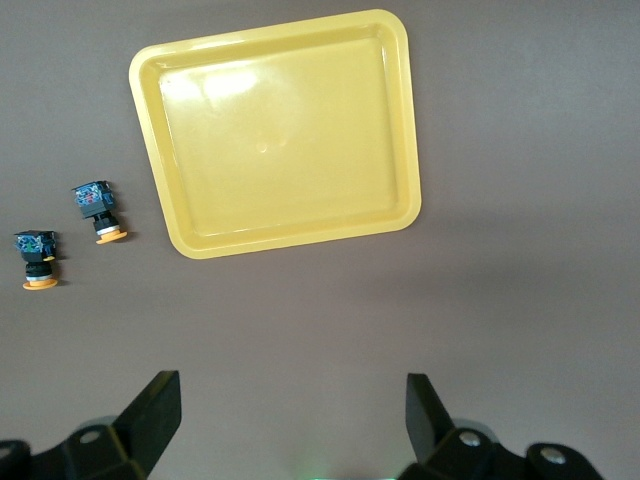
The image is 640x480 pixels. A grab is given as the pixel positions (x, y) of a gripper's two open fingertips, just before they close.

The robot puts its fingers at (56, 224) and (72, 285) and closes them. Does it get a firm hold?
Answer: No

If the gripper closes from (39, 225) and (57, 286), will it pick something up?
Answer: Yes

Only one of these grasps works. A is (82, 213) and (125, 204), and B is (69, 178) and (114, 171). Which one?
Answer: A

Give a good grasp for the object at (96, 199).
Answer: [[78, 214], [130, 204]]

